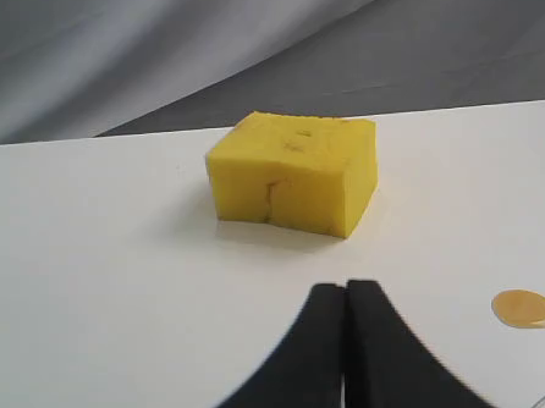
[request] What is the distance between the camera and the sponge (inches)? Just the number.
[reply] 18
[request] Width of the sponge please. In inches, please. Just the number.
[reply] 6
